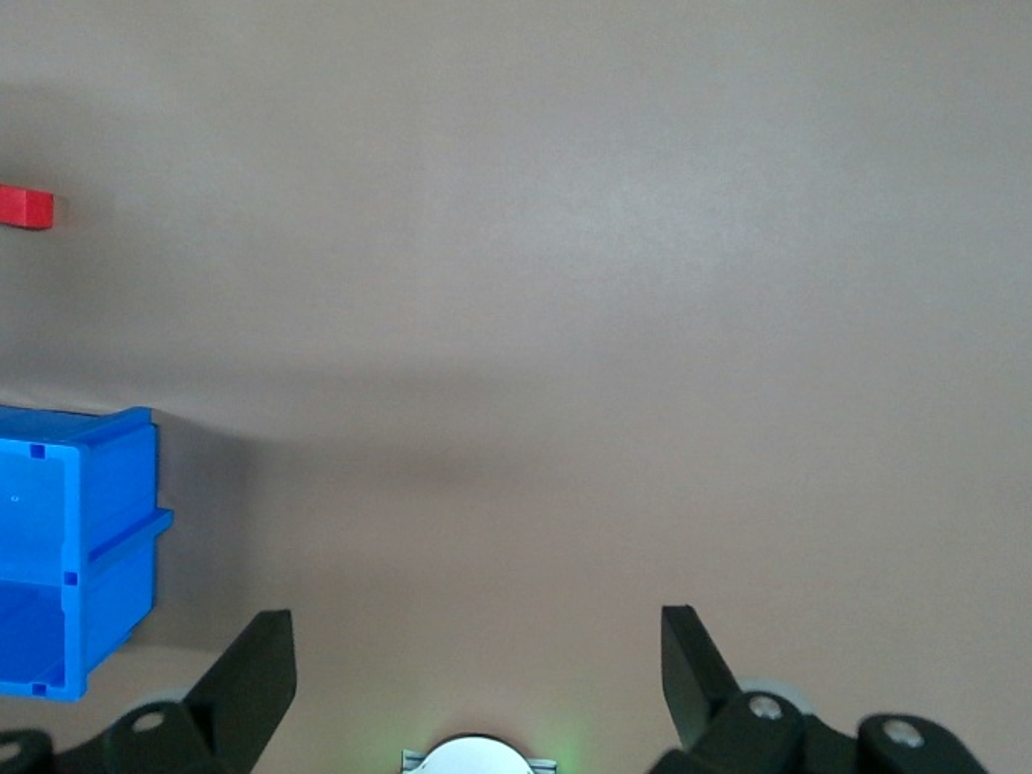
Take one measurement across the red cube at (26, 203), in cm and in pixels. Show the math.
Real size ≈ 4.0 cm
Edges: (23, 228), (29, 189)
Apparent size = √((29 - 23)² + (228 - 189)²) = 39 px
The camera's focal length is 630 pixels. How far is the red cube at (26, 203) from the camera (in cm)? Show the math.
Distance = focal length · real size / apparent size = 630 · 4.0 / 39 = 64.6 cm
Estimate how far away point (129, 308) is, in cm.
66.2
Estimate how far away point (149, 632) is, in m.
0.733
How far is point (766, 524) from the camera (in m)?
0.680
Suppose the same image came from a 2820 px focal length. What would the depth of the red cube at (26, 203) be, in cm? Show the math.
Distance = focal length · real size / apparent size = 2820 · 4.0 / 39 = 289.2 cm
